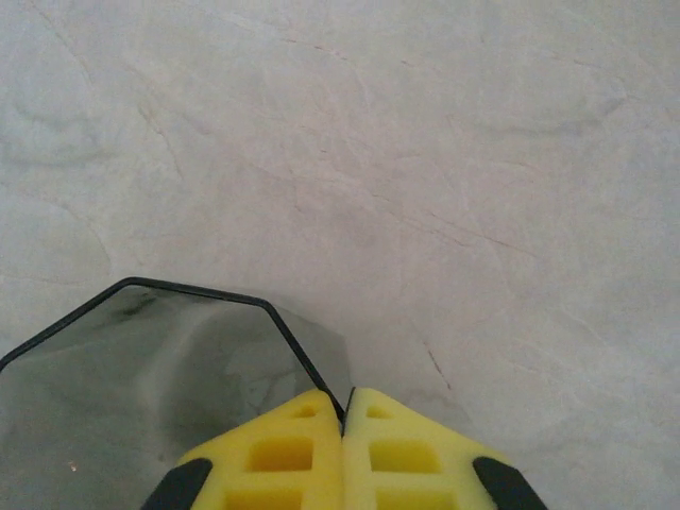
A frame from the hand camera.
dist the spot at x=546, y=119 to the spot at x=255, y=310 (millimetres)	155
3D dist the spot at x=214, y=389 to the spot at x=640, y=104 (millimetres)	224
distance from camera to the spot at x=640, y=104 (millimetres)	178
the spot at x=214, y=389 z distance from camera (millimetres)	187
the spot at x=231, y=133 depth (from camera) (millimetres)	205
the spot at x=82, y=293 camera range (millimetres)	204
